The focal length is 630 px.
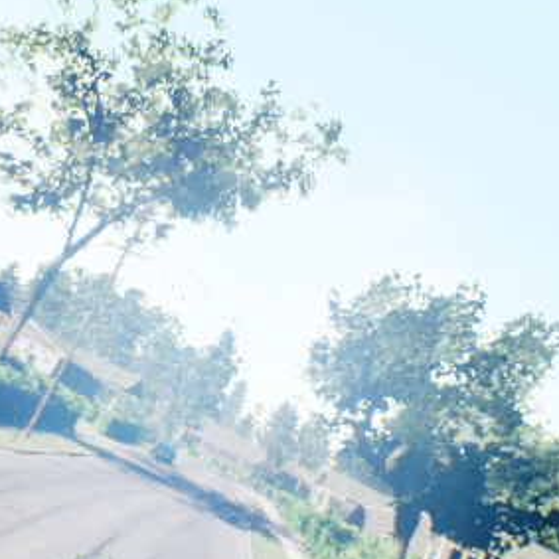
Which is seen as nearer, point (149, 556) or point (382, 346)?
point (149, 556)

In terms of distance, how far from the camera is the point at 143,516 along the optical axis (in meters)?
20.7

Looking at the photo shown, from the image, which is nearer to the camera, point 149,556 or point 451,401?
point 149,556

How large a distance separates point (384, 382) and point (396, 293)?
4233 mm

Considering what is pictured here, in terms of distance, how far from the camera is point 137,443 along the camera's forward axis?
6160 centimetres

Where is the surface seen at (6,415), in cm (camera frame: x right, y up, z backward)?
(-1243, -628, -2762)

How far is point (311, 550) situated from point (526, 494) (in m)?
14.3

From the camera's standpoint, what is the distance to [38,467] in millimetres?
20016

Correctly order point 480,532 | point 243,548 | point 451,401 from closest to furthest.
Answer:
1. point 451,401
2. point 243,548
3. point 480,532

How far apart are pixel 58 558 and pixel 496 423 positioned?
17.5 meters

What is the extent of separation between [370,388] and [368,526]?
49.2 metres

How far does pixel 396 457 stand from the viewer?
2539cm

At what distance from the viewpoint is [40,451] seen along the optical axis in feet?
76.1

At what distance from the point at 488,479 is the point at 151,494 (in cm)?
1418

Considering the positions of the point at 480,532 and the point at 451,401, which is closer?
the point at 451,401

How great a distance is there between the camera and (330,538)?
3019cm

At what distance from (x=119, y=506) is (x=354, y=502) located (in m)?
61.6

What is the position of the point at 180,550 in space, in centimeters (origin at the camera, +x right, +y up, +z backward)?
(-294, -796, -1801)

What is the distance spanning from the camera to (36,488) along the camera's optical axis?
16451 millimetres

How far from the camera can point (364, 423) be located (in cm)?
2832

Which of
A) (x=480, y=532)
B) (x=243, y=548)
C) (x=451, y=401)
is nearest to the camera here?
(x=451, y=401)

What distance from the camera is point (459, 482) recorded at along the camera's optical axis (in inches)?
1015

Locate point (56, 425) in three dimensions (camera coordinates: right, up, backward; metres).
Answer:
(-13.15, -8.67, -35.80)
